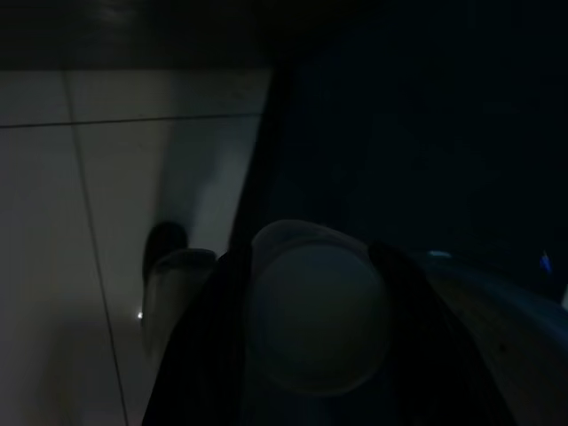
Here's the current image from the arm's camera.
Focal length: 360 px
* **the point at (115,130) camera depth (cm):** 54.3
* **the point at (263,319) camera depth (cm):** 8.9
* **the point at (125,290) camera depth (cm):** 58.7
